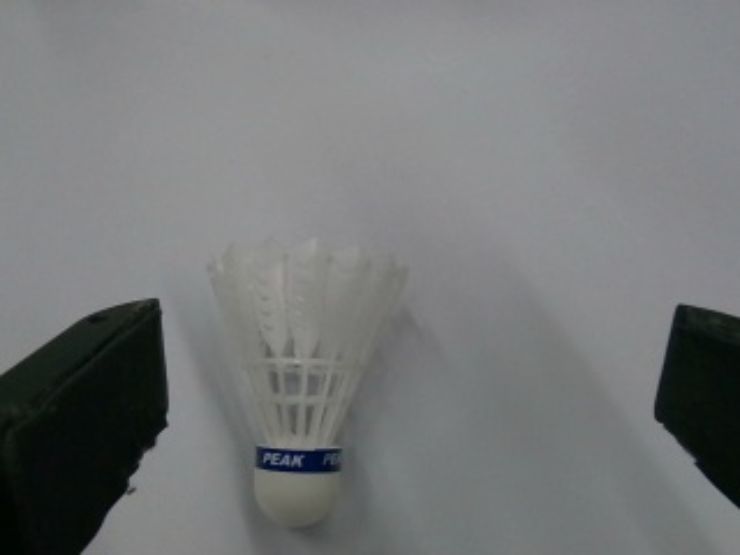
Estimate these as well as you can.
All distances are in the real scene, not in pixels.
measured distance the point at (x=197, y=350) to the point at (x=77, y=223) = 76 mm
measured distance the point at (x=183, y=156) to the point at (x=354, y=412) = 134 mm
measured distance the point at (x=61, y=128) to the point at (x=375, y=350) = 171 mm
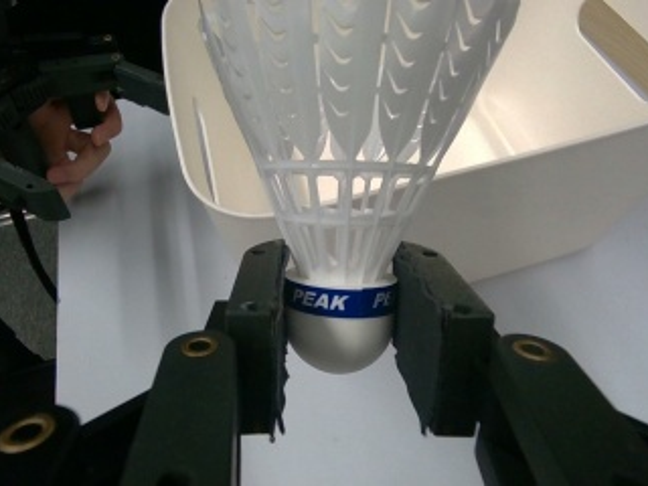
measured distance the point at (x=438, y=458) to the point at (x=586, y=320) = 132 mm
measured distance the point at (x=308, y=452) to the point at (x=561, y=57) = 316 mm
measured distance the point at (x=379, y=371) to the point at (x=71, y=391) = 203 mm
